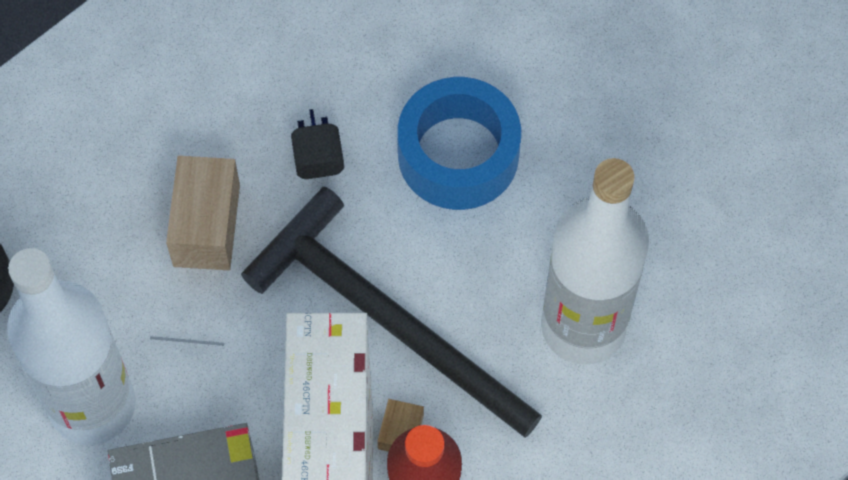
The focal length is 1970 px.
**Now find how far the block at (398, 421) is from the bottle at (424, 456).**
0.5 feet

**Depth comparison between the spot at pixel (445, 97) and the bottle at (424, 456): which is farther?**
the spot at pixel (445, 97)

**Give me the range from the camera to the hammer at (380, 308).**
5.7 feet

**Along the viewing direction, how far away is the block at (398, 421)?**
5.5 feet

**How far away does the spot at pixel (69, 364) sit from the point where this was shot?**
5.0 feet

